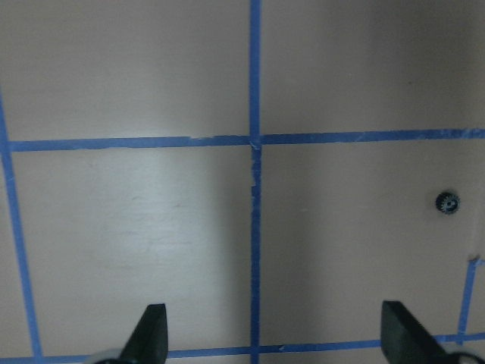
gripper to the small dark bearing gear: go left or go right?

right

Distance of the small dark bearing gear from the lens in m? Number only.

0.365

